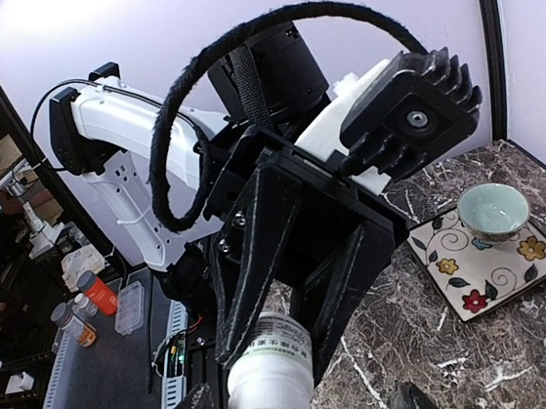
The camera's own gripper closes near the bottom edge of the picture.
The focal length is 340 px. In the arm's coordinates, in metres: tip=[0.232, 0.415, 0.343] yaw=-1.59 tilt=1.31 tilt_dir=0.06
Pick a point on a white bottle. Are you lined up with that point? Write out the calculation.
White bottle: at (270, 381)
Going straight down, the gripper lands at: (304, 401)
Gap right in the picture: about -0.007 m
Gap up in the picture: about 0.004 m
Picture right, in the arm's axes = (cos(yaw), sin(yaw)) = (cos(-1.59), sin(-1.59)) = (-0.019, -1.000)
Picture up, in the arm's axes = (-sin(yaw), cos(yaw)) = (1.000, -0.019)
Move = gap right * picture right + gap up * picture up = -0.007 * (-0.019, -1.000) + 0.004 * (1.000, -0.019) = (0.004, 0.007) m
New position = tip + move = (0.232, 0.415) + (0.004, 0.007) = (0.236, 0.422) m
Distance to move = sqrt(0.004^2 + 0.007^2) = 0.008 m
Lined up (within 0.02 m)? 0.008 < 0.02, so yes
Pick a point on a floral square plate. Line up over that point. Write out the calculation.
Floral square plate: at (479, 276)
Going straight down, the gripper lands at: (304, 401)
Gap right in the picture: about 0.178 m
Gap up in the picture: about 0.263 m
Picture right, in the arm's axes = (cos(yaw), sin(yaw)) = (cos(-1.59), sin(-1.59)) = (-0.019, -1.000)
Picture up, in the arm's axes = (-sin(yaw), cos(yaw)) = (1.000, -0.019)
Move = gap right * picture right + gap up * picture up = 0.178 * (-0.019, -1.000) + 0.263 * (1.000, -0.019) = (0.260, -0.183) m
New position = tip + move = (0.232, 0.415) + (0.260, -0.183) = (0.492, 0.232) m
Distance to move = sqrt(0.260^2 + (-0.183)^2) = 0.318 m
Lined up to begin with (within 0.02 m)? 0.318 >= 0.02, so no
